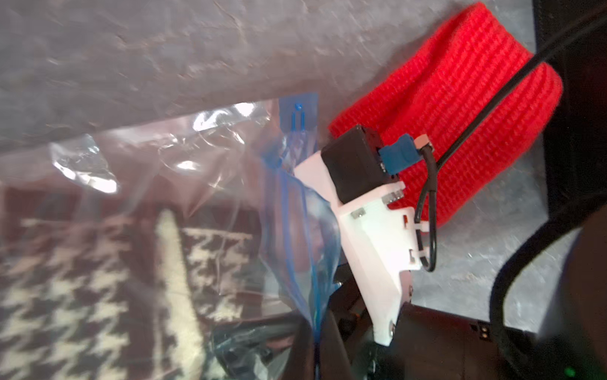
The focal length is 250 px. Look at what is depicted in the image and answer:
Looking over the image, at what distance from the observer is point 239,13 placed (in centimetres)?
24.5

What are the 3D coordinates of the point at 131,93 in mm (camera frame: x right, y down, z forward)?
(-155, -82, 232)

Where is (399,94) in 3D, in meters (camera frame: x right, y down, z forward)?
(0.092, -0.085, 0.229)

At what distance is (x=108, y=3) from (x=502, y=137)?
384 mm

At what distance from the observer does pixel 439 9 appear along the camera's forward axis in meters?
0.257

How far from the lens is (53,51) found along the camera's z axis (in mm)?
234

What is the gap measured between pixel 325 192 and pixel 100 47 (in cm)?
25.4

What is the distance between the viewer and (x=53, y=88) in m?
0.230

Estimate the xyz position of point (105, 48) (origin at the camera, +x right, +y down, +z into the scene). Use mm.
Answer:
(-180, -122, 236)

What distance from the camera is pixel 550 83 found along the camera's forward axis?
0.210 m

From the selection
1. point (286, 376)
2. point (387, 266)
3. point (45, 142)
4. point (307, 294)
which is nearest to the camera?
point (286, 376)

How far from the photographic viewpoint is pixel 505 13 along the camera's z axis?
10.25 inches

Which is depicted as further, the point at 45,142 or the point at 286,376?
the point at 45,142

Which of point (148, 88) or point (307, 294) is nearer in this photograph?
point (307, 294)

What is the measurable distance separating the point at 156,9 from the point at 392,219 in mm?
281

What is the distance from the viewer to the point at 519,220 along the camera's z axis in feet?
0.776

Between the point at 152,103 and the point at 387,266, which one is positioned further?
the point at 152,103

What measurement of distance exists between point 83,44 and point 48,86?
0.046 m

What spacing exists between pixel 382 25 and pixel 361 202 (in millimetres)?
217

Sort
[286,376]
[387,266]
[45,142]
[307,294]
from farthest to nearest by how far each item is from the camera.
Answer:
[45,142] → [387,266] → [307,294] → [286,376]

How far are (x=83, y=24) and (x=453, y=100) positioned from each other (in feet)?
1.137

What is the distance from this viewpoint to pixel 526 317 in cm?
22.5

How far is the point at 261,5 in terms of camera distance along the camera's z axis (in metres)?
0.247
